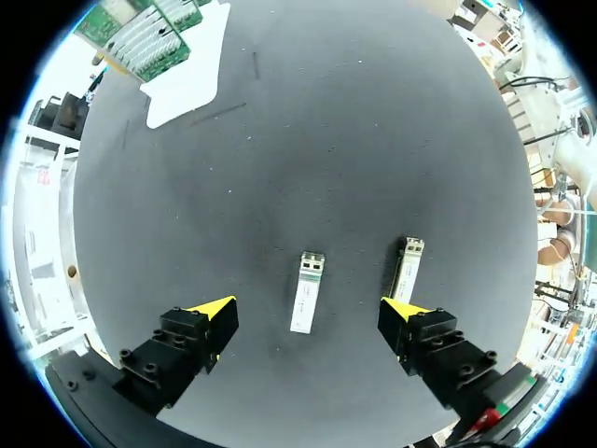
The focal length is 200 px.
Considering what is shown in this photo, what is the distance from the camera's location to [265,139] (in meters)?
0.129

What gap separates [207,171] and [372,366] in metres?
0.205

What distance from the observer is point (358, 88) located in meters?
0.127

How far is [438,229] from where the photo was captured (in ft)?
0.418

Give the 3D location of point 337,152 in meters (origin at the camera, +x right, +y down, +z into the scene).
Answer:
(0.021, -0.053, 0.128)

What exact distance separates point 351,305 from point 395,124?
141mm

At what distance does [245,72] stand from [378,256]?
0.190 meters

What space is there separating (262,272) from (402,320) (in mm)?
93

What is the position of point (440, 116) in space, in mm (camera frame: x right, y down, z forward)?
(121, -102, 126)

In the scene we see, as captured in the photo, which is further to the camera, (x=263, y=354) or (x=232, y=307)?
(x=263, y=354)

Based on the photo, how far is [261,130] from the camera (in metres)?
0.129

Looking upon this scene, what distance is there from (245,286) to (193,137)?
0.126 meters

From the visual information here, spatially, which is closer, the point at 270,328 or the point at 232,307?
the point at 232,307

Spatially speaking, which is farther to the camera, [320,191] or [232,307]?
[320,191]

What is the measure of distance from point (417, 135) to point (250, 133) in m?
0.130

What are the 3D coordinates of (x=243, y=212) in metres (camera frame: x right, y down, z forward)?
(-0.044, -0.011, 0.130)

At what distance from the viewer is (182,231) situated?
0.428ft

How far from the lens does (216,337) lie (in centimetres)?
7.3

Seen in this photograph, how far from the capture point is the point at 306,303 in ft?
0.401

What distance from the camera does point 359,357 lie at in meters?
0.129

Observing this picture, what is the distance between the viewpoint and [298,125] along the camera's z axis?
0.422ft
